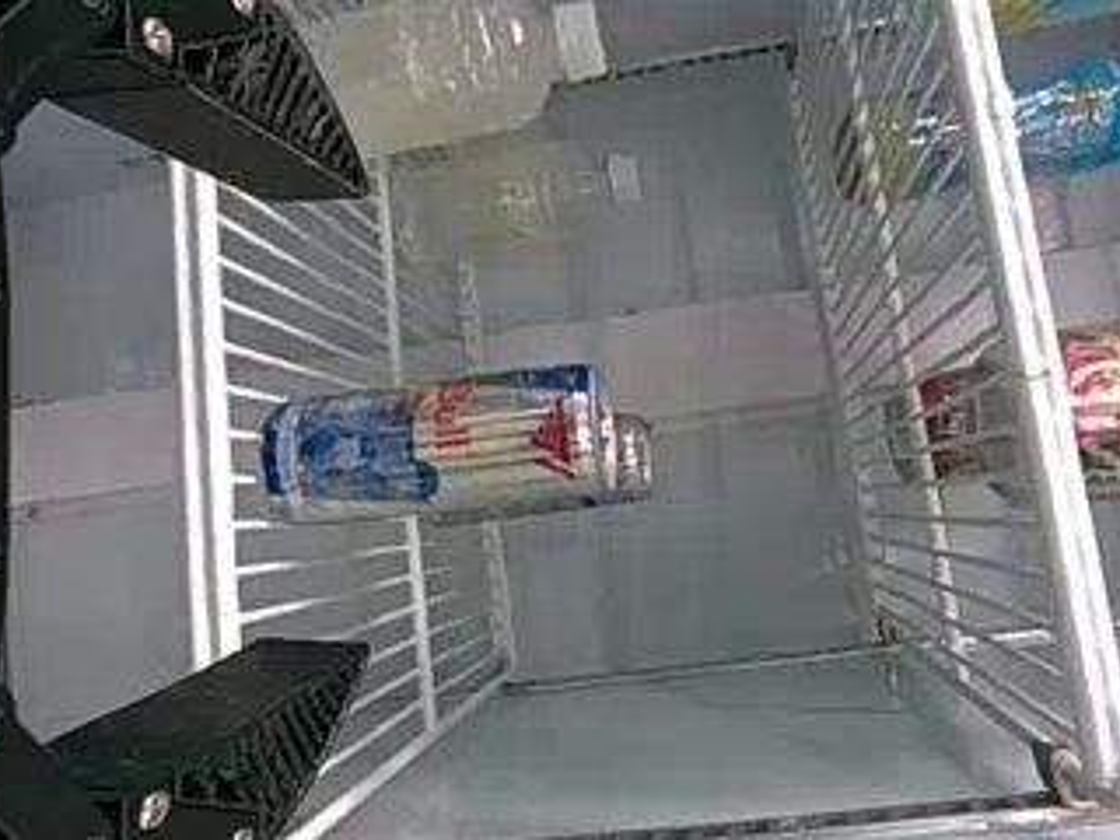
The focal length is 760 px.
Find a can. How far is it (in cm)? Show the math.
Position in the image: (481, 442)
Opposite edges: (263, 469), (610, 425)
Apparent span = √((610 − 263)² + (469 − 425)²) = 350 px
Real span ≈ 13.4 cm
Distance = focal length × real span ÷ apparent span = 760 × 13.4 ÷ 350 = 29.1 cm
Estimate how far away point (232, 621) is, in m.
0.26
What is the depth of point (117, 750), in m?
0.11
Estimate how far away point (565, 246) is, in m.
0.63
